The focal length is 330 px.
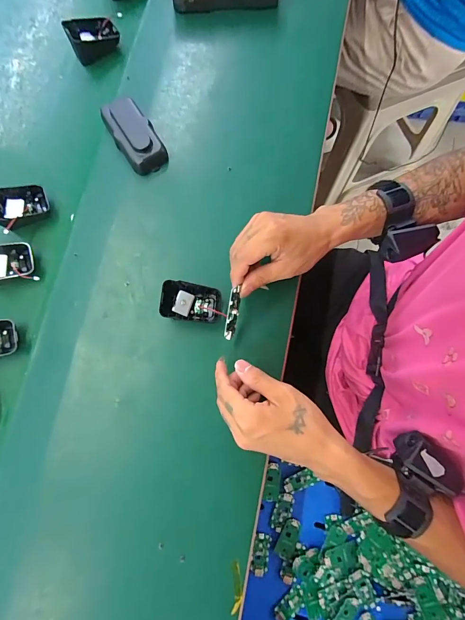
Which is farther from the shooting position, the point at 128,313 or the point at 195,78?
the point at 195,78

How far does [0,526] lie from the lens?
35.6cm

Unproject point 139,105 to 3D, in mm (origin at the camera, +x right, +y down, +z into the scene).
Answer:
(-127, -281, 448)

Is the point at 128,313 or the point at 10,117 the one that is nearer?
the point at 128,313

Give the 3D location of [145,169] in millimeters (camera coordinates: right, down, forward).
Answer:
(-114, -183, 425)

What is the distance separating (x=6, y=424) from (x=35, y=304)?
14.5 centimetres

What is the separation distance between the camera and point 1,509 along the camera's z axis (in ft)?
1.173

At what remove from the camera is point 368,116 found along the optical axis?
79.7 centimetres

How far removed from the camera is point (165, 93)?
46.2 centimetres

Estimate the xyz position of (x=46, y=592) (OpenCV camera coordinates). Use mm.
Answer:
(-194, 295, 341)

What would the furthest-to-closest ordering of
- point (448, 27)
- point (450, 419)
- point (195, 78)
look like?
point (448, 27), point (195, 78), point (450, 419)

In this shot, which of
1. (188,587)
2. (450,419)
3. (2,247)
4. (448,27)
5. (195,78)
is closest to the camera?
(450,419)

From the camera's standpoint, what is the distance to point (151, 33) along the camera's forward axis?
1.575ft

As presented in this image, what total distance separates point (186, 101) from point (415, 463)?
0.521 metres

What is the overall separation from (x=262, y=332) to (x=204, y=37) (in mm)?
444

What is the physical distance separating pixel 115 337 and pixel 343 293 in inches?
15.09

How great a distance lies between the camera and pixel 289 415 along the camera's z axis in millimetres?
306

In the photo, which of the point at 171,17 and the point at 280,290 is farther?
the point at 171,17

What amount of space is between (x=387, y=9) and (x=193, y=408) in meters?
0.781

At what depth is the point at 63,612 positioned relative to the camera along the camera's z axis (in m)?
0.336

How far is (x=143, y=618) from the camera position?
1.111 feet

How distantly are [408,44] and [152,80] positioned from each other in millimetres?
514

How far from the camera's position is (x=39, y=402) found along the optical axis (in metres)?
0.380
